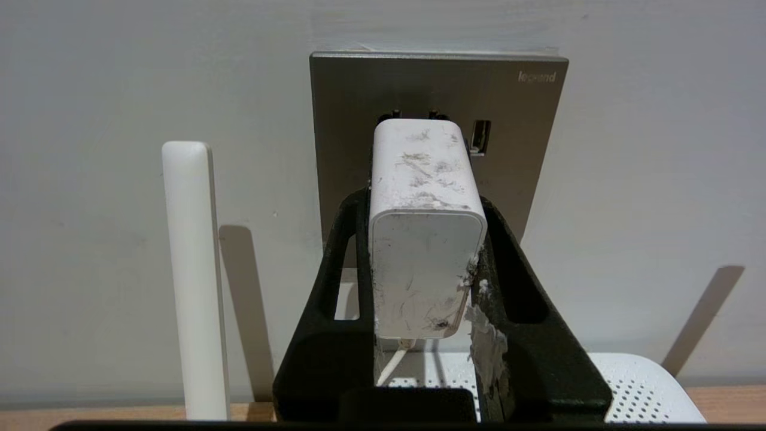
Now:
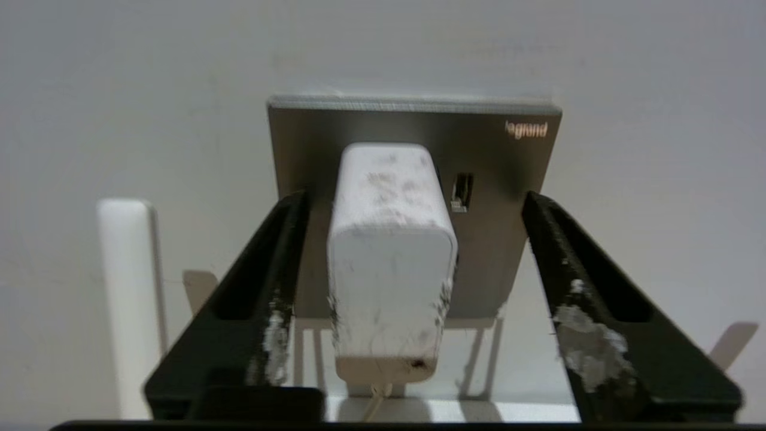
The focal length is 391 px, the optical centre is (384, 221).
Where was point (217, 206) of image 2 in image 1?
[255, 162]
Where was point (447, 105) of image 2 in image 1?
[468, 57]
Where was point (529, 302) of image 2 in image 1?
[539, 249]
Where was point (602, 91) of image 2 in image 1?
[603, 43]
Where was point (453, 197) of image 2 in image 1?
[472, 144]
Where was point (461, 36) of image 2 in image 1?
out of view
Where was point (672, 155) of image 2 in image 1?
[665, 102]
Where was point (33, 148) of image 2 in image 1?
[87, 110]
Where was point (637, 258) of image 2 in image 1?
[636, 203]
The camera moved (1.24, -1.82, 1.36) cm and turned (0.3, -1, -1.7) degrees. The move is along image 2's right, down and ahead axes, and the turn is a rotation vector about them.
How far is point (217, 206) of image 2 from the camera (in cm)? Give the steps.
Same point in image 1: (255, 162)
Lens distortion: small
Corrected for the turn = (255, 162) rotated by (-0.3, 1, 1.7) degrees = (264, 161)
Shift in x = 264 - 217 = 47 px
Pixels from centre = 264 - 384 = -120 px
Depth = (focal length × move right - pixels from centre × move ahead) / shift = (391 × 1.24 - (-120) × 1.36) / 47 = (484.84 - (-163.2)) / 47 = 648.04 / 47 = 13.8 cm
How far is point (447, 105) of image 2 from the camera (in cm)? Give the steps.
Same point in image 1: (468, 57)
Lens distortion: small
Corrected for the turn = (468, 57) rotated by (-0.3, 1, 1.7) degrees = (480, 61)
Shift in y = 61 - 105 = -44 px
Pixels from centre = 61 - 221 = -160 px
Depth = (focal length × move down - pixels from centre × move ahead) / shift = (391 × (-1.82) - (-160) × 1.36) / (-44) = (-711.62 - (-217.6)) / (-44) = -494.02 / (-44) = 11.2 cm
